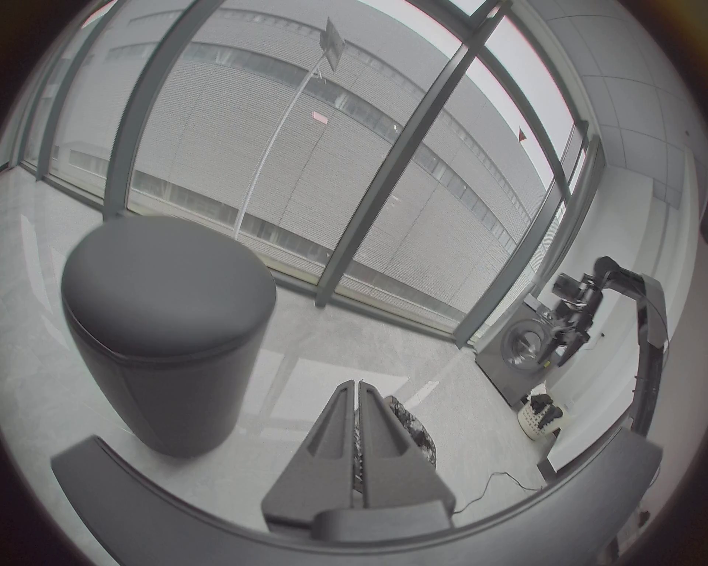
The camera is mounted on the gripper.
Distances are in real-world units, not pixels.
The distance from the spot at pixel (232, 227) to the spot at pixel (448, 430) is 157 cm.
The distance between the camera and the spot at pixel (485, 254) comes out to 140 cm.
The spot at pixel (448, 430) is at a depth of 74 cm.
